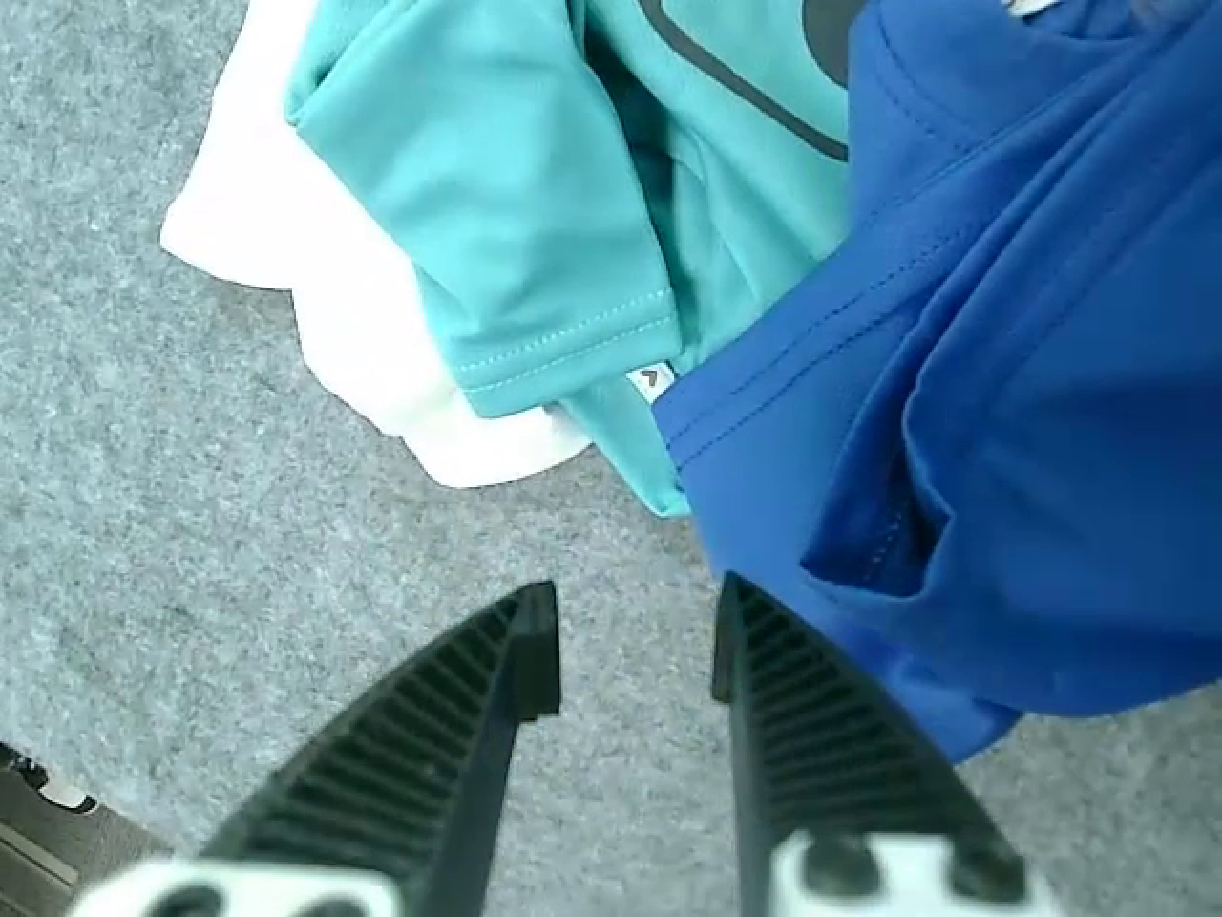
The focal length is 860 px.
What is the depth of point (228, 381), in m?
0.268
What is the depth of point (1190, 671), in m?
0.177
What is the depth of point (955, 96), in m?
0.165
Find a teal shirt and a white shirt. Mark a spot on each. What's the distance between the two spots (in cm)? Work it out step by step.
Teal shirt: at (556, 172), depth ≈ 18.9 cm
White shirt: at (346, 308), depth ≈ 21.9 cm
Gap across the image ≈ 6.0 cm
Depth gap = 21.9 − 18.9 = 3.0 cm
Distance = √(gap across the image² + depth gap²) = √(6.0² + 3.0²) = 6.7 cm
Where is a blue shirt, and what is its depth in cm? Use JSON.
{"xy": [1032, 383], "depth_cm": 16.6}
